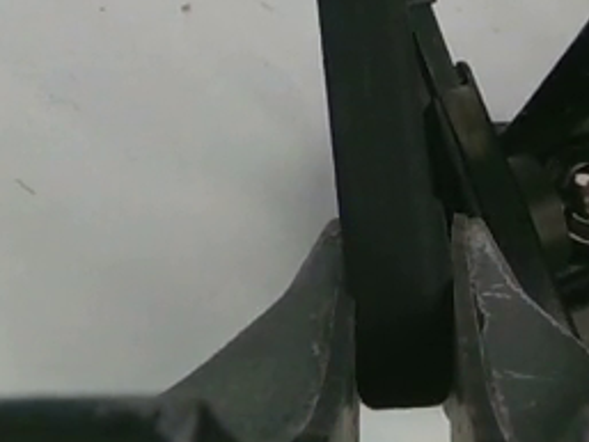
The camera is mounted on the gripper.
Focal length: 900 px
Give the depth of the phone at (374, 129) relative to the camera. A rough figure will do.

Around 12 centimetres.

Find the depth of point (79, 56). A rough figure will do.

I'd say 41 centimetres.

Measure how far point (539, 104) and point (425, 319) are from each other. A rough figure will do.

Estimated: 9 centimetres.

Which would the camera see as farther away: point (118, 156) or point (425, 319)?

point (118, 156)

